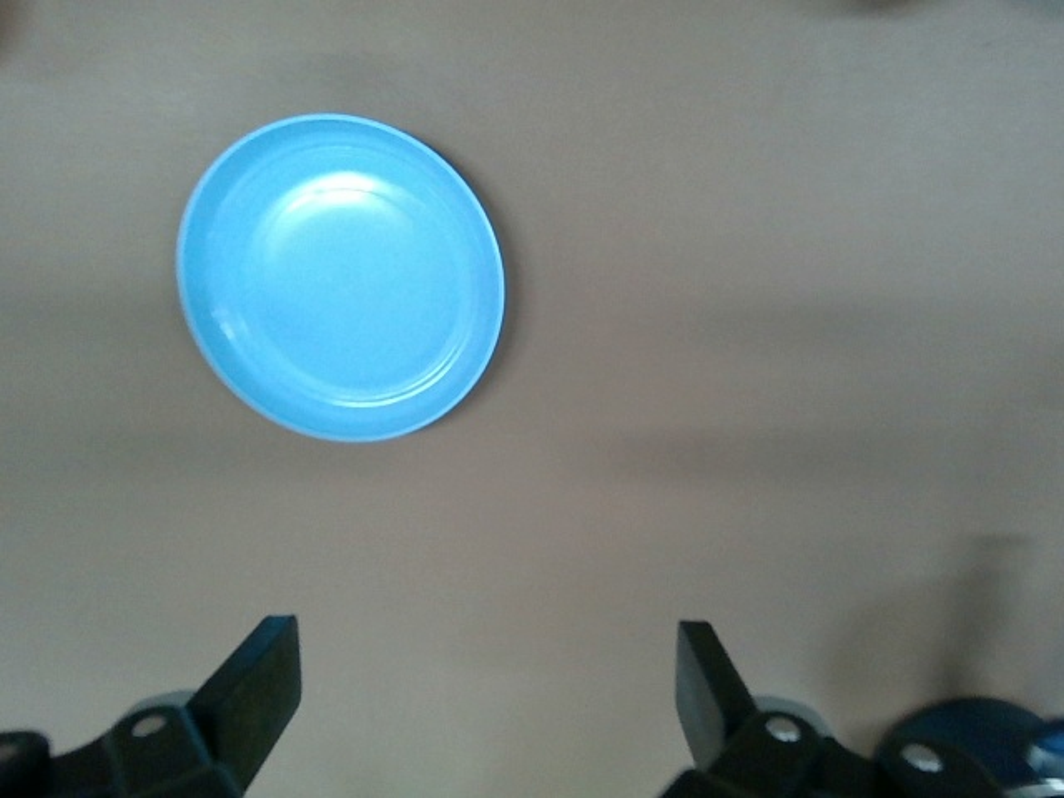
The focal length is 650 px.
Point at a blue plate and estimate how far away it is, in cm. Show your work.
Location: (341, 290)
Edges: (178, 278), (502, 278)
Size in pixels = 502 - 178 = 324 px
True size ≈ 20.1 cm
Depth = focal length × true size / size in pixels = 650 × 20.1 / 324 = 40.3 cm
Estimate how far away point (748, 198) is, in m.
0.397
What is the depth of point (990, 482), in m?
0.454
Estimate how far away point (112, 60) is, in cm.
37.8
